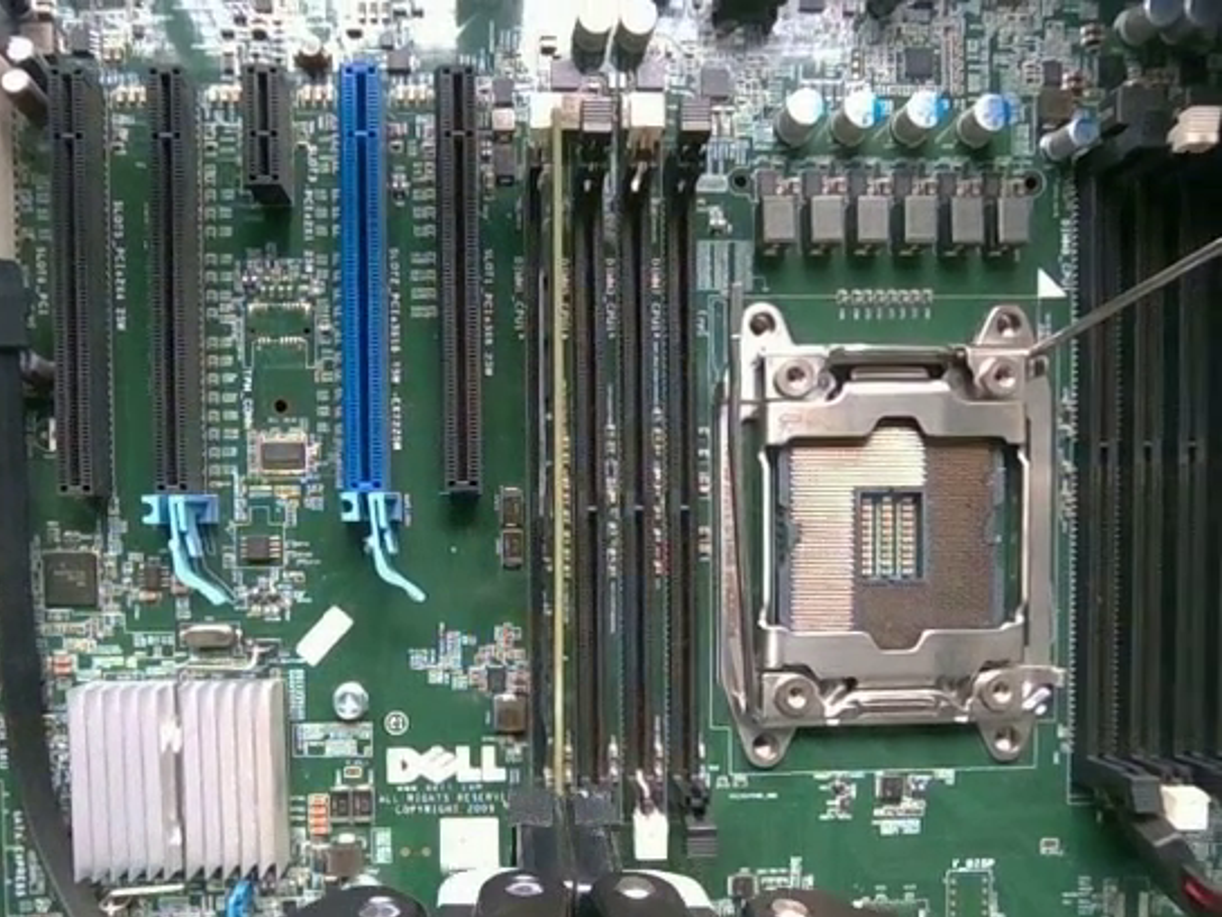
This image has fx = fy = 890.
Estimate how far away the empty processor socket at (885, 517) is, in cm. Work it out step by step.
True size ~ 8.3 cm
Opposite edges: (882, 347), (889, 724)
Apparent size = sqrt((889 - 882)**2 + (724 - 347)**2) = 377 px
Depth = focal length * true size / apparent size = 890 * 8.3 / 377 = 19.6 cm
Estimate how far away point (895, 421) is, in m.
0.19
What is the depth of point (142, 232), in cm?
19.3
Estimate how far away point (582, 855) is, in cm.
12.9
